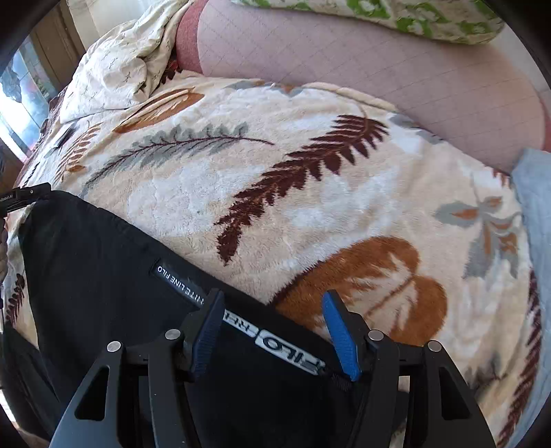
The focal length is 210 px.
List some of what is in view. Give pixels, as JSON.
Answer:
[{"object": "white printed logo band", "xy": [276, 345]}]

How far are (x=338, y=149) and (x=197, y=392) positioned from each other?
0.226 meters

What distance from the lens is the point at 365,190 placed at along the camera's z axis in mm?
162

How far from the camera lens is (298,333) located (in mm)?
115

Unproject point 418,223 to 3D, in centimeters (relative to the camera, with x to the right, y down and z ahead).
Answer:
(12.5, -1.2, 14.9)

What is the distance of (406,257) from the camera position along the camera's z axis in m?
0.139

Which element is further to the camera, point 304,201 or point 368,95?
point 368,95

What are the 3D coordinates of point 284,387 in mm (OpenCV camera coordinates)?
(7, 87, 102)

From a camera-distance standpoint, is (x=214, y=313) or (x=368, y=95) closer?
(x=214, y=313)

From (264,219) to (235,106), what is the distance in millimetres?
171

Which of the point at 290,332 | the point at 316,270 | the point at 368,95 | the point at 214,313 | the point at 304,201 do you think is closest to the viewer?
the point at 214,313

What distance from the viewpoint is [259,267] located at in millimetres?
144

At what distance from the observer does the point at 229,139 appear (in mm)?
198

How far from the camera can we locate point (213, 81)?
267mm

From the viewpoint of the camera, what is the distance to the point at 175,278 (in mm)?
132

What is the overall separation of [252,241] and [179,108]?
0.777ft

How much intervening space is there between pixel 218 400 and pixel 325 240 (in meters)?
0.131

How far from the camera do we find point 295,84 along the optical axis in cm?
25.4
